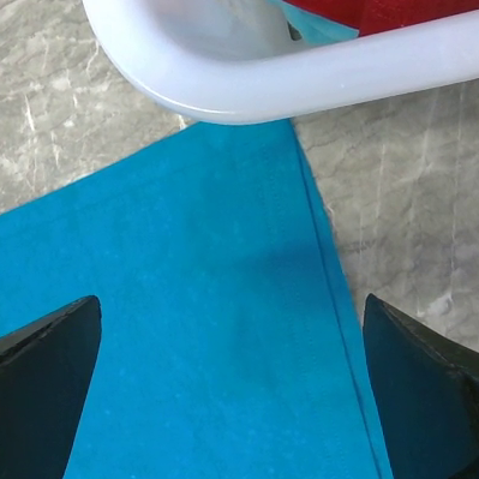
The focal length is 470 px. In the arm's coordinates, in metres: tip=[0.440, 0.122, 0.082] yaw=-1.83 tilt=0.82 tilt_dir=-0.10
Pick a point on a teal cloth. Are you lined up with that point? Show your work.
Teal cloth: at (221, 433)
Where the gripper would land if it went straight down: (261, 282)
Error right in the image ~ -0.019 m
Error up in the image ~ -0.073 m
Image right, in the arm's axes = (cos(yaw), sin(yaw)) = (cos(-1.83), sin(-1.83)) = (-0.256, -0.967)
Image up, in the arm's axes = (-sin(yaw), cos(yaw)) = (0.967, -0.256)
Move = error right * image right + error up * image up = -0.019 * (-0.256, -0.967) + (-0.073) * (0.967, -0.256) = (-0.066, 0.037) m
New position = tip + move = (0.440, 0.122) + (-0.066, 0.037) = (0.374, 0.159) m
Length of the move = sqrt((-0.066)**2 + 0.037**2) = 0.076 m
Lined up (within 0.02 m)? 0.076 >= 0.02, so no
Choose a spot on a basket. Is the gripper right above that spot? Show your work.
Basket: at (190, 33)
Where the gripper would land if it went straight down: (261, 282)
Error right in the image ~ -0.002 m
Error up in the image ~ 0.074 m
Image right, in the arm's axes = (cos(yaw), sin(yaw)) = (cos(-1.83), sin(-1.83)) = (-0.256, -0.967)
Image up, in the arm's axes = (-sin(yaw), cos(yaw)) = (0.967, -0.256)
Move = error right * image right + error up * image up = -0.002 * (-0.256, -0.967) + 0.074 * (0.967, -0.256) = (0.072, -0.017) m
New position = tip + move = (0.440, 0.122) + (0.072, -0.017) = (0.512, 0.105) m
Length of the move = sqrt(0.072**2 + (-0.017)**2) = 0.074 m
Lined up (within 0.02 m)? 0.074 >= 0.02, so no
